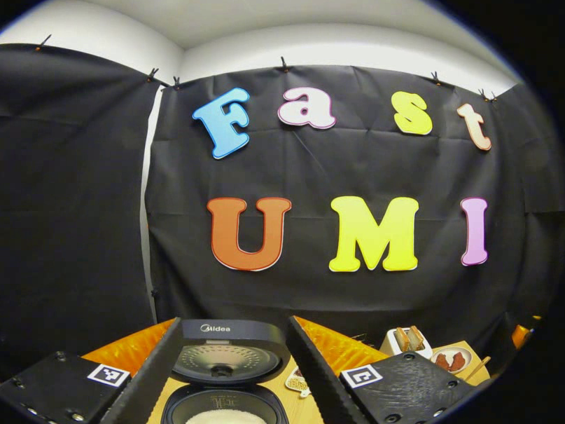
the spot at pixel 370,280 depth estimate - 66.0 cm
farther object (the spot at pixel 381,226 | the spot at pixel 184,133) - The spot at pixel 184,133
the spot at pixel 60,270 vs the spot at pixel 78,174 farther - The spot at pixel 78,174
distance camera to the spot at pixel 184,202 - 79.1 cm
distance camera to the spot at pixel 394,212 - 67.1 cm
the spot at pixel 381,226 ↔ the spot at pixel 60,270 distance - 102.2 cm
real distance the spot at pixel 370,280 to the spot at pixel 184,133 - 94.0 cm
